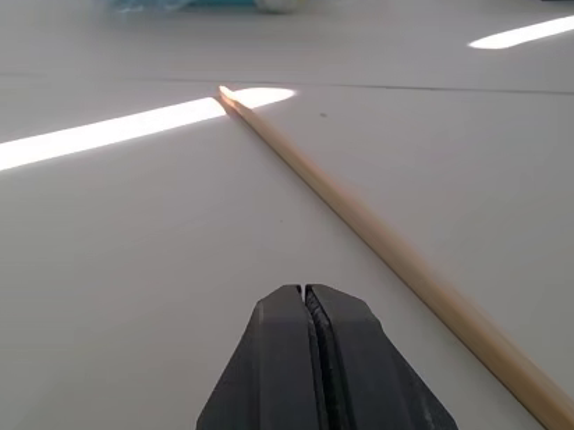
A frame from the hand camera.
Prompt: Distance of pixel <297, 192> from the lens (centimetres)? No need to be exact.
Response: 20 cm

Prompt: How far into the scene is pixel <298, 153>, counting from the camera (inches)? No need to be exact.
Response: 9 in

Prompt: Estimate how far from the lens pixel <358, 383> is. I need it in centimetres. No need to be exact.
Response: 7 cm

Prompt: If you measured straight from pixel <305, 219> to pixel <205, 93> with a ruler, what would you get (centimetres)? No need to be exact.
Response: 13 cm

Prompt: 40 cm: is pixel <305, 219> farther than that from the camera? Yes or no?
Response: no

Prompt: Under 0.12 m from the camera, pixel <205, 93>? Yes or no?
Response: no

